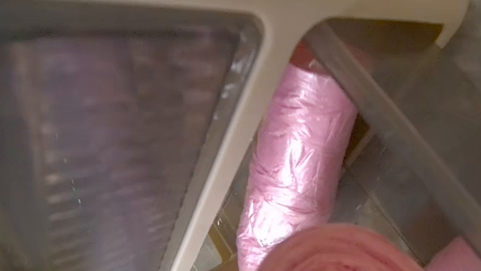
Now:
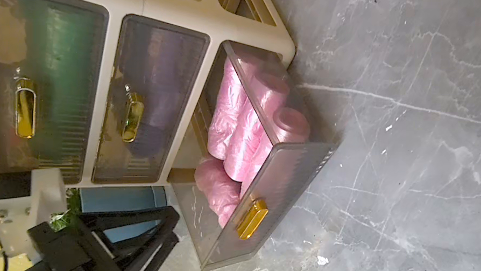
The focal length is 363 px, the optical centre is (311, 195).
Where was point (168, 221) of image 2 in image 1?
out of view
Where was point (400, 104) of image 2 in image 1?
out of view
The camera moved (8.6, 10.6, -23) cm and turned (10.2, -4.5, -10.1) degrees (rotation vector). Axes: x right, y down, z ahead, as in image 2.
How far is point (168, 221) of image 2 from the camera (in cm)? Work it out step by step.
Same point in image 1: out of view, so can't triangulate
Depth by eye ≈ 29.6 cm
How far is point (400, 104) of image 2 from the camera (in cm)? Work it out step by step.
Same point in image 1: out of view, so can't triangulate
Depth by eye ≈ 27.2 cm
